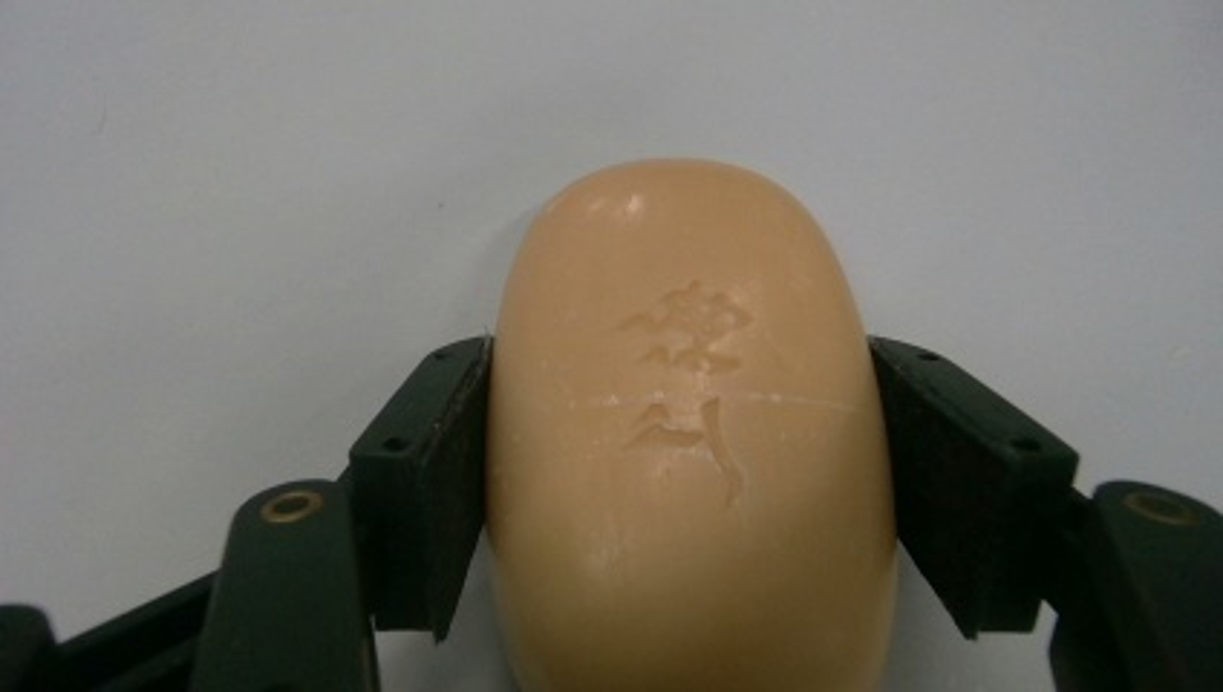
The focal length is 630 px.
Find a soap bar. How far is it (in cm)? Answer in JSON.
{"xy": [693, 526], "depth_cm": 7.0}
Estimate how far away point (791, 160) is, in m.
0.130
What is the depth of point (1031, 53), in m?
0.142
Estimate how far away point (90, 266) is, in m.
0.122
